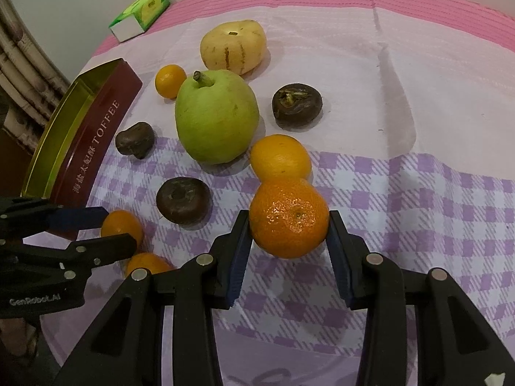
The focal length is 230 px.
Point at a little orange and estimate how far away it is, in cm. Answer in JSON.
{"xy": [288, 213], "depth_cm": 9.7}
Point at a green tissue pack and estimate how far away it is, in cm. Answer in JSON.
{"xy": [138, 17], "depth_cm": 32.4}
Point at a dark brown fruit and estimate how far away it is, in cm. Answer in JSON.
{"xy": [183, 200], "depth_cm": 13.7}
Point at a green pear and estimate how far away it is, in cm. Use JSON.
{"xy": [217, 111], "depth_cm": 12.5}
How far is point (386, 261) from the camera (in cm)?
7.3
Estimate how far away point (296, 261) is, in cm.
13.1
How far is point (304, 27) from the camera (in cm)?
24.2
